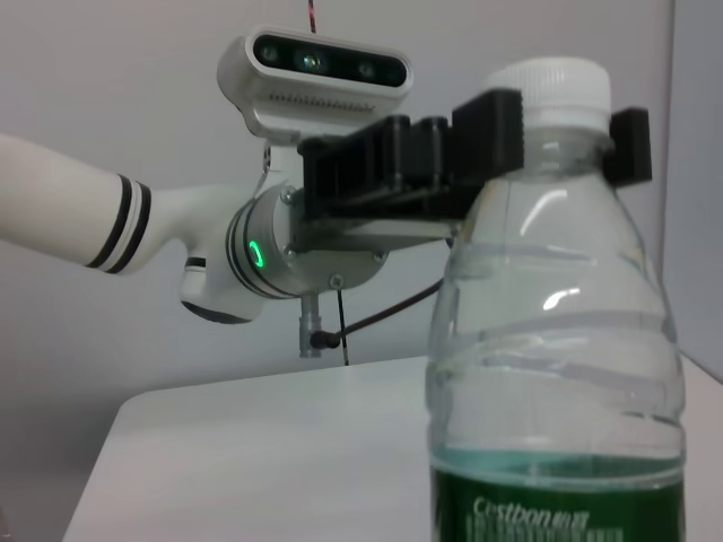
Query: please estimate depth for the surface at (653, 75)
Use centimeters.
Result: 68.8 centimeters
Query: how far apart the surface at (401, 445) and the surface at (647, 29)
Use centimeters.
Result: 46.3 centimeters
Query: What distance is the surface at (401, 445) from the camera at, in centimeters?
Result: 59.9 centimeters
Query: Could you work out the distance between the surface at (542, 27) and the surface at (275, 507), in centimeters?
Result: 49.8 centimeters
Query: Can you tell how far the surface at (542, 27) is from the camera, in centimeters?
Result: 66.3 centimeters
